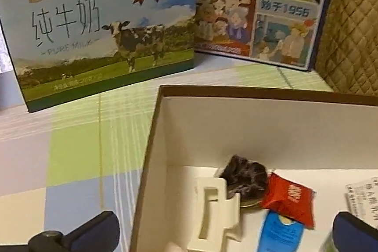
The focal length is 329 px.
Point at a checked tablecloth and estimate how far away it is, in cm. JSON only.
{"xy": [16, 172], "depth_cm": 35.0}
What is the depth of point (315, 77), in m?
0.543
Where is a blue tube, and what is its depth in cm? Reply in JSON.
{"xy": [275, 246], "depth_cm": 30.0}
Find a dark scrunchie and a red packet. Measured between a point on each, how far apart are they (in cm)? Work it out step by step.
Dark scrunchie: at (244, 178), depth ≈ 33.8 cm
Red packet: at (288, 197), depth ≈ 32.2 cm
Offset across the image ≈ 4.7 cm
Depth offset = 33.8 - 32.2 = 1.6 cm
Straight-line distance = √(offset across the image² + depth offset²) = √(4.7² + 1.6²) = 5.0 cm
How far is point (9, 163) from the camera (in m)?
0.357
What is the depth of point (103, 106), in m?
0.448
